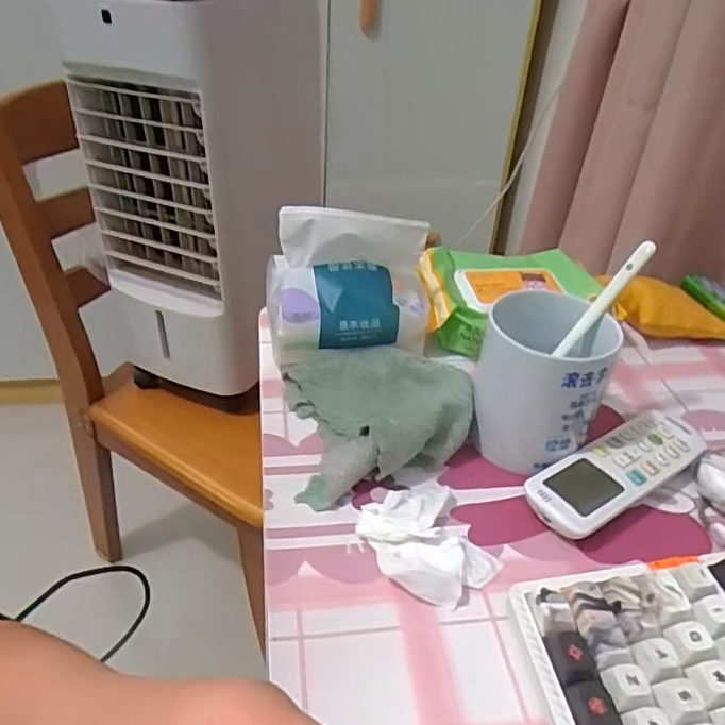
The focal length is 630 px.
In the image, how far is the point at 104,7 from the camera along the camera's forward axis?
593 mm

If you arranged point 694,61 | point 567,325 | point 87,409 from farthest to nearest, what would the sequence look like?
point 87,409 > point 694,61 > point 567,325

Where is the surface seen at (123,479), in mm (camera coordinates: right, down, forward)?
(-425, 209, 1115)

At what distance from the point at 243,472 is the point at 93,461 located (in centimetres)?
34.4

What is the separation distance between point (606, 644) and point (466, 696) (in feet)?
0.230

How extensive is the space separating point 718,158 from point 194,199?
1.870ft

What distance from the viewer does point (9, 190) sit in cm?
79.0

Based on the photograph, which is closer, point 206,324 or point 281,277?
point 281,277

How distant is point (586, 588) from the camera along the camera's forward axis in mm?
312

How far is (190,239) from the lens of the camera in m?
0.770

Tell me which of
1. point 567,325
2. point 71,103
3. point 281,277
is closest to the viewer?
point 567,325

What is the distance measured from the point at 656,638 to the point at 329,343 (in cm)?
28.6

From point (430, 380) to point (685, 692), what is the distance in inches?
9.03

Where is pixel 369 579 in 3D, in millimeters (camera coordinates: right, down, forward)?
(4, 119, 341)

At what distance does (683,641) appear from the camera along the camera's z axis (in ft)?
0.951

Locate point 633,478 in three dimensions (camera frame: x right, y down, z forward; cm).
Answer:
(16.7, 7.2, 38.6)

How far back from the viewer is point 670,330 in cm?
53.4

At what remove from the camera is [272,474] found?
400 millimetres

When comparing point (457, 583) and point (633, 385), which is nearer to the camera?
point (457, 583)

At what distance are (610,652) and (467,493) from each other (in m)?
0.131

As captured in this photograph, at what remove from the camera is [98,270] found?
0.875m

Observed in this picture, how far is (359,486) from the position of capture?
1.308ft

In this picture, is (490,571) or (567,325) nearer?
(490,571)
